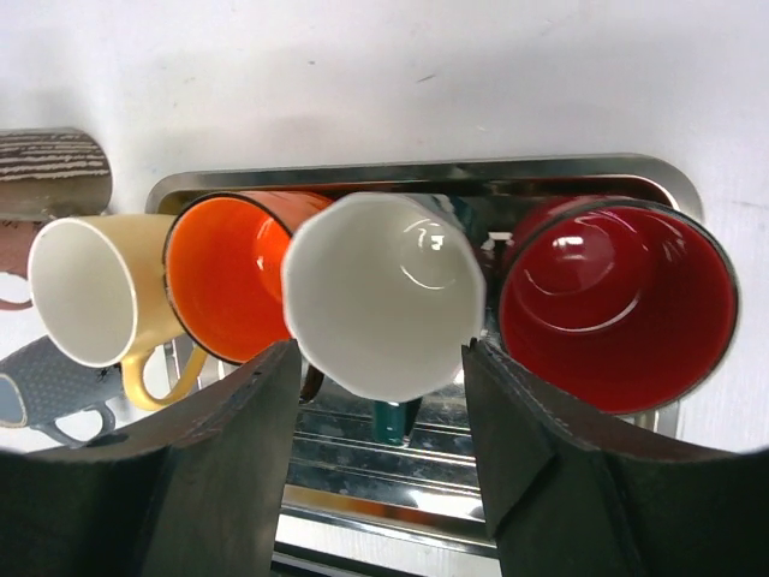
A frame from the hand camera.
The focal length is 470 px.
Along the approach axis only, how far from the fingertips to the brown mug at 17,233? around 6.8 inches
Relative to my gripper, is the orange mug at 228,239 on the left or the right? left
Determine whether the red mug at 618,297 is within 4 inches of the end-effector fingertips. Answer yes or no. no
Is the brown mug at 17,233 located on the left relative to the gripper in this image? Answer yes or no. yes
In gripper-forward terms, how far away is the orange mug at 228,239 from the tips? around 4.6 inches
